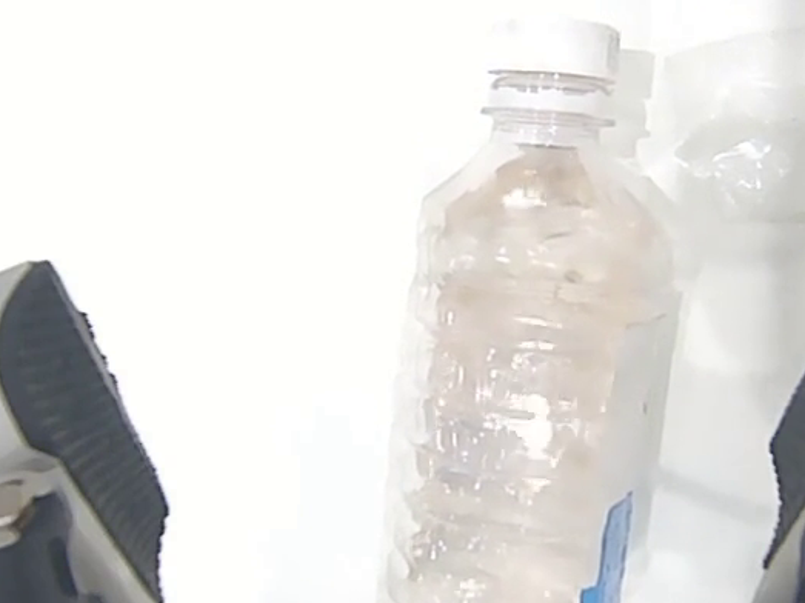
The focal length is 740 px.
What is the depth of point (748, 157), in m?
0.191
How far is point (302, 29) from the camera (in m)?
0.220
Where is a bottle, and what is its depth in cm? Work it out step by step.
Position in the image: (544, 257)
Edges: (402, 372), (646, 406)
Size in pixels = √((646 − 402)² + (406 − 372)²) = 246 px
Real size ≈ 7.1 cm
Distance = focal length × real size ÷ size in pixels = 740 × 7.1 ÷ 246 = 21.4 cm
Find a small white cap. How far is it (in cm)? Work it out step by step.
Position in the image: (577, 48)
Edges: (492, 41), (618, 55)
Size in pixels = √((618 − 492)² + (55 − 41)²) = 127 px
Real size ≈ 3.3 cm
Distance = focal length × real size ÷ size in pixels = 740 × 3.3 ÷ 127 = 19.2 cm
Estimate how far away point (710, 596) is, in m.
0.215
